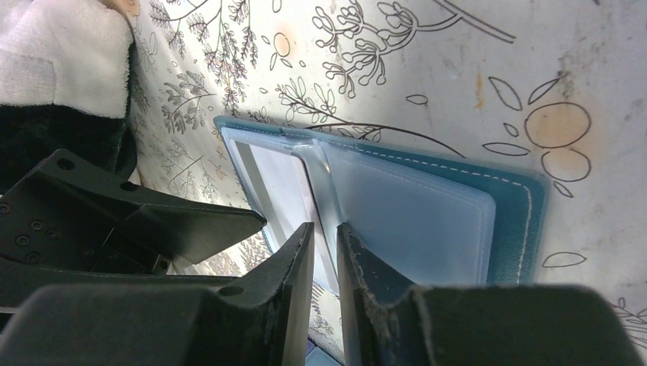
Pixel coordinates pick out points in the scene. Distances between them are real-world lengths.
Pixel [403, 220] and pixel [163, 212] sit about 13 centimetres from each other.
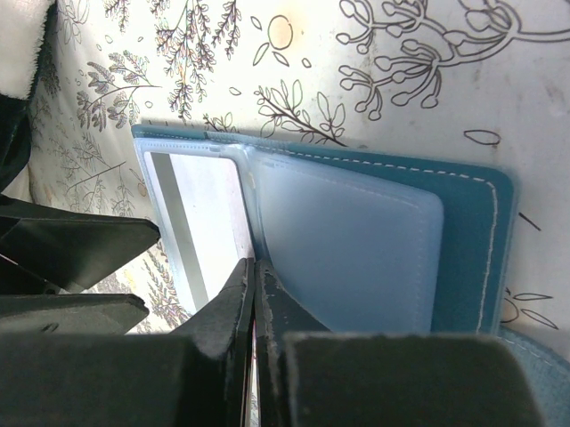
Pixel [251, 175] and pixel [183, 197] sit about 4 centimetres from each other.
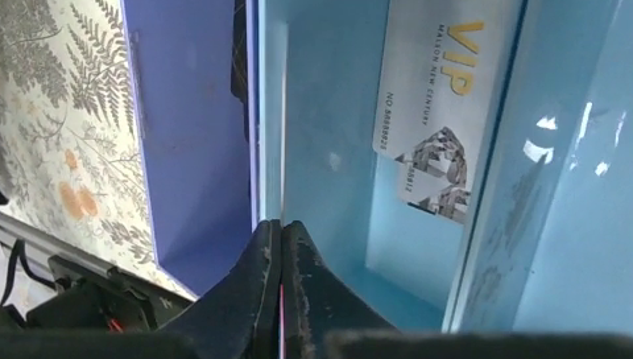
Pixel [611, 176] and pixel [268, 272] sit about 13 centimetres from each other.
